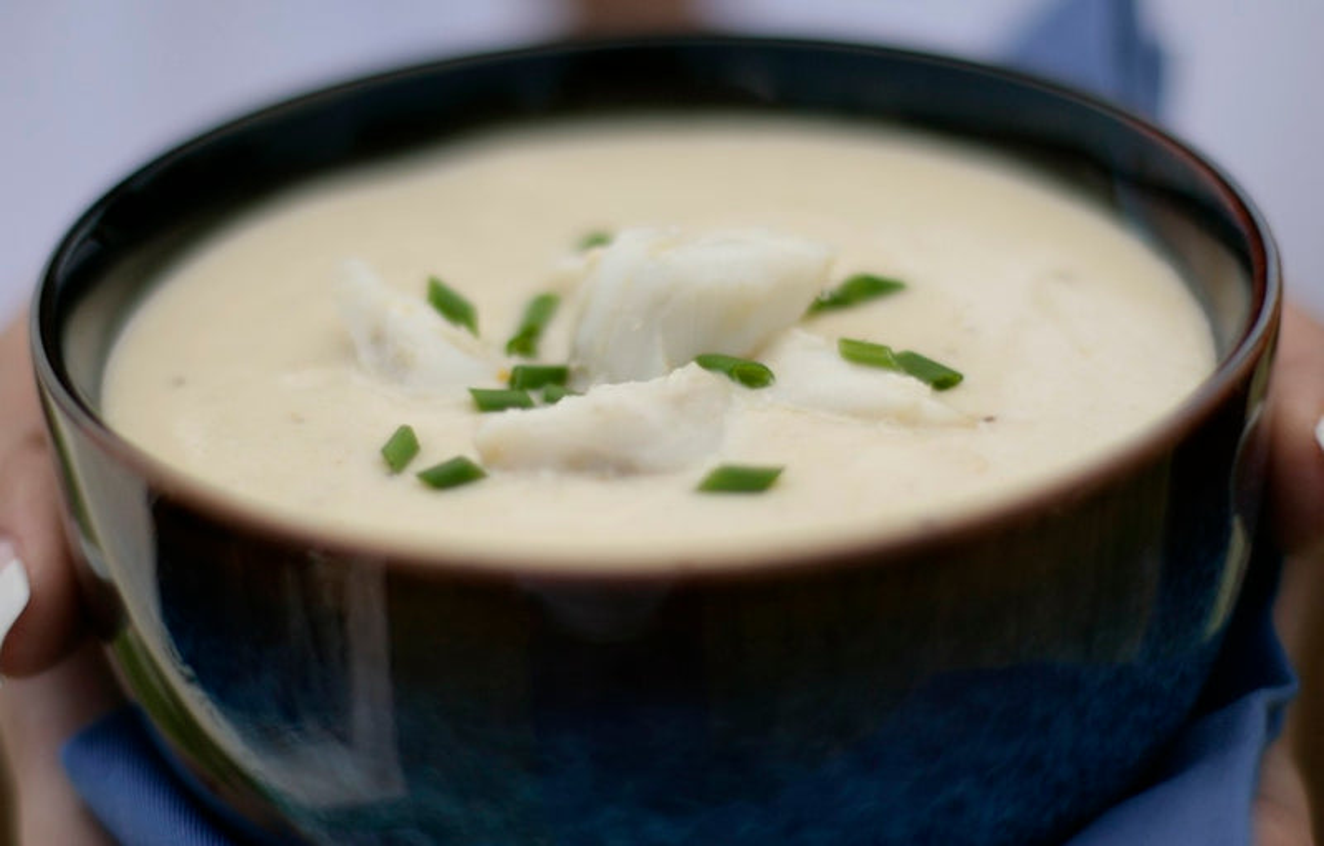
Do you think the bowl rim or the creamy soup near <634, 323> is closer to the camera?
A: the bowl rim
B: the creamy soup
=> A
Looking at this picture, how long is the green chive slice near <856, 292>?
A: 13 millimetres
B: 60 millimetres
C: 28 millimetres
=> A
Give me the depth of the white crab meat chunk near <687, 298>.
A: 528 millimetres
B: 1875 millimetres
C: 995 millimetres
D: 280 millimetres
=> D
